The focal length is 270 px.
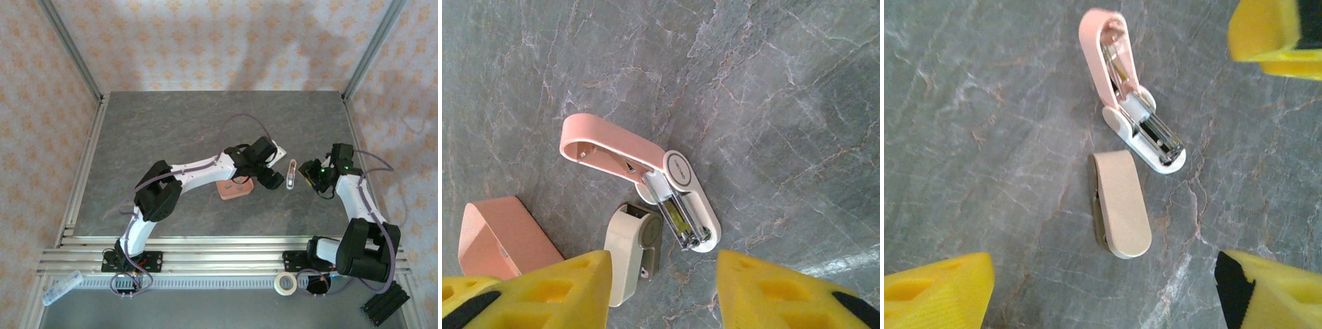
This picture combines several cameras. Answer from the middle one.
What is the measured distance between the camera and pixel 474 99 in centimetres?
30.7

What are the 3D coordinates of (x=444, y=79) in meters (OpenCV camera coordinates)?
(-0.281, -0.106, 0.339)

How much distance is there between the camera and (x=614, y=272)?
0.575 ft

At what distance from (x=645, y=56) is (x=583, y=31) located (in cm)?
5.9

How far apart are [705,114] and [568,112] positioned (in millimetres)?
123

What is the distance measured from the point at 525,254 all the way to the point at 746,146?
22.6 cm

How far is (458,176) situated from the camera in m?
0.384

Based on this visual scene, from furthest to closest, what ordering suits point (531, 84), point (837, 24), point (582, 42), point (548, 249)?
point (548, 249)
point (531, 84)
point (582, 42)
point (837, 24)

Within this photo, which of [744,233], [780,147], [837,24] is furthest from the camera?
[744,233]

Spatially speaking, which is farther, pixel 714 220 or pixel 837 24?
pixel 714 220

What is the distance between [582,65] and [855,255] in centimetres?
20.8

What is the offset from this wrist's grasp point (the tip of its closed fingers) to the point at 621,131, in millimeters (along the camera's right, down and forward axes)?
(-22, -51, 44)

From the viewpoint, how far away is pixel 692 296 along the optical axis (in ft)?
0.630

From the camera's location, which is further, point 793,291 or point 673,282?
point 673,282

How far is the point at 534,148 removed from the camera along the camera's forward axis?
0.261 metres

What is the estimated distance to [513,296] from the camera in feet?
0.203

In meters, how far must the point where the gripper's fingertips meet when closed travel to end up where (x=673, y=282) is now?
0.119

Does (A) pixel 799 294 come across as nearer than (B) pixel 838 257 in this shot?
Yes

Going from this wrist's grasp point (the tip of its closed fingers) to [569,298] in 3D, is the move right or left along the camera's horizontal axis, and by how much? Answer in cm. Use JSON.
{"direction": "left", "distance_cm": 2.2}

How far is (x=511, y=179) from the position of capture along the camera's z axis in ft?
0.985

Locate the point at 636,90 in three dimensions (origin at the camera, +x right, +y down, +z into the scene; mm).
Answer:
(-19, -48, 180)

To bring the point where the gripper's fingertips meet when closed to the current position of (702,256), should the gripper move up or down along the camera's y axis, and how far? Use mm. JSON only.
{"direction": "down", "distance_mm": 28}

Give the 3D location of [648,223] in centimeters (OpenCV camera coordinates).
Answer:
(-1.0, 4.0, 17.5)

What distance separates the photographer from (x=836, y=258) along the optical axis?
13.4cm

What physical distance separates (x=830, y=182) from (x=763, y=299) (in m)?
0.092

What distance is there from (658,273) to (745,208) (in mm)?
94

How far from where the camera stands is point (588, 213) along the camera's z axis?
23.6 centimetres
